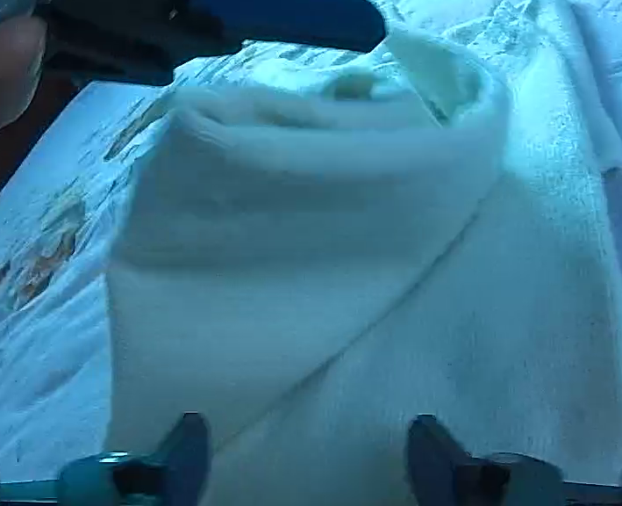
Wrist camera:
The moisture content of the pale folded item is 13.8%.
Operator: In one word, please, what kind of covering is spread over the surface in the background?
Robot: Sheet
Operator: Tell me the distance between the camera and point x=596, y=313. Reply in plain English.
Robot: 15.3 cm, roughly.
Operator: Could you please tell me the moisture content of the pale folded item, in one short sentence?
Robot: Its moisture content is 13.8%.
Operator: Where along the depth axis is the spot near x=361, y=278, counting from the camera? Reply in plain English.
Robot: 18.3 cm from the camera.
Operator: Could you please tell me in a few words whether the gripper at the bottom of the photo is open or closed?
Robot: It is open.
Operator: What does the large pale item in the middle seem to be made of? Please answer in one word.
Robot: Fabric
